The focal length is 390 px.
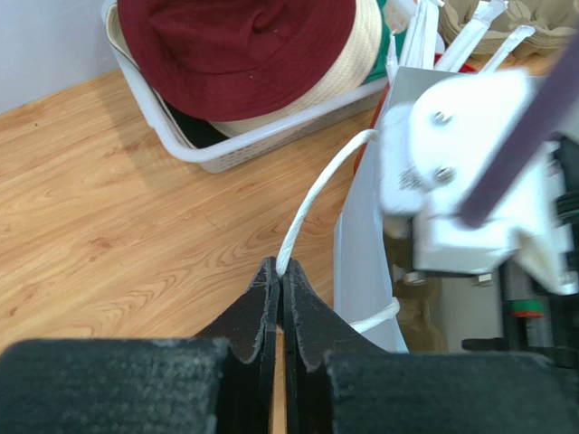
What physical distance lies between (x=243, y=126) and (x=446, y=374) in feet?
1.356

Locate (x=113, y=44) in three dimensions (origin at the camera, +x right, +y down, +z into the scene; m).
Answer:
(-0.186, -0.182, 0.409)

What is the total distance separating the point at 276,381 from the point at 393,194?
7.0 cm

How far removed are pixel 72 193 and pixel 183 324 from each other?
21.5 centimetres

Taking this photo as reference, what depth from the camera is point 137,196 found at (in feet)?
1.560

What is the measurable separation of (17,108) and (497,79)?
1.948 feet

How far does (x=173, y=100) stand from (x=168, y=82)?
1.9 centimetres

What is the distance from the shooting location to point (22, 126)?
50.5cm

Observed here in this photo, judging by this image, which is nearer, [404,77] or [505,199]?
[505,199]

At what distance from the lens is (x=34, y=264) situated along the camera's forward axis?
43.5cm

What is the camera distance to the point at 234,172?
49.7 cm

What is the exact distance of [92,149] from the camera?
497 mm

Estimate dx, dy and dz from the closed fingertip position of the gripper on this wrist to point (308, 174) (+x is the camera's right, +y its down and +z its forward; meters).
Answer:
(0.028, -0.073, 0.352)

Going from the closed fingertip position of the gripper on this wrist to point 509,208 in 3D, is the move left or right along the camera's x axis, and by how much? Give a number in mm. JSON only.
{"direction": "right", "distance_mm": 61}

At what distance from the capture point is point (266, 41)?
1.213 feet

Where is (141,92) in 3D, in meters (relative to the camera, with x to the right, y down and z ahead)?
(-0.155, -0.130, 0.406)

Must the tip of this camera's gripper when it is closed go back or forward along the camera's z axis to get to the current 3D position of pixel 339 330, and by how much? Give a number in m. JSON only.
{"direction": "back", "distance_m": 0.066}

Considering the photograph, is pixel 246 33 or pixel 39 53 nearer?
pixel 246 33

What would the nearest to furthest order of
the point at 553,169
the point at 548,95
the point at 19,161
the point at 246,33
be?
1. the point at 548,95
2. the point at 553,169
3. the point at 246,33
4. the point at 19,161

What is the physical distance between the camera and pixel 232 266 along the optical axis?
0.448 meters

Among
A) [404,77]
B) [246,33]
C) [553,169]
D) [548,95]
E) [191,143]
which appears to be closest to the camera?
[548,95]

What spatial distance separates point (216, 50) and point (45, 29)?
0.806ft

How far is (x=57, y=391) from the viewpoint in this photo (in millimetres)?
30

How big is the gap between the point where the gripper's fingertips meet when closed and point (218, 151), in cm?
26.1

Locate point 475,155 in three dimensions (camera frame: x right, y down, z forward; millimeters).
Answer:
(52, -17, 109)

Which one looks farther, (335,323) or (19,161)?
(19,161)

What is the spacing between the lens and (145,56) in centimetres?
40.1
